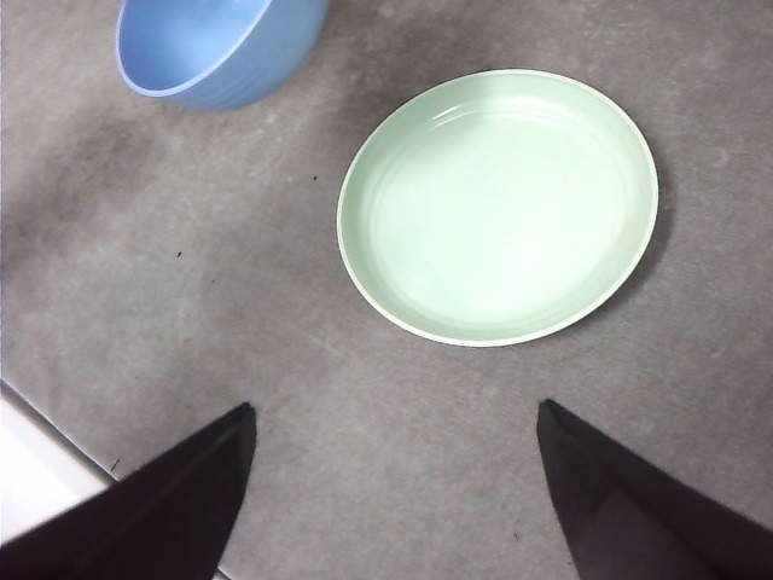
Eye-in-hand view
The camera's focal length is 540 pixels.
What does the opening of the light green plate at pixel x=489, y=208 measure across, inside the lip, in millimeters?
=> approximately 191mm
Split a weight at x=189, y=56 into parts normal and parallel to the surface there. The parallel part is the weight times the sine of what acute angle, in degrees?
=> approximately 45 degrees
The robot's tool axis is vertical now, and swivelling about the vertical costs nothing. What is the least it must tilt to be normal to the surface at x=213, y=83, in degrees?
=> approximately 75 degrees
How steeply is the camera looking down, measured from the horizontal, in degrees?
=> approximately 62 degrees
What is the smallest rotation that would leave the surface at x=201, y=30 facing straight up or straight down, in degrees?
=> approximately 39 degrees
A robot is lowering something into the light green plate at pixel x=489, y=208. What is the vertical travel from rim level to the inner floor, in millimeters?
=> approximately 22mm
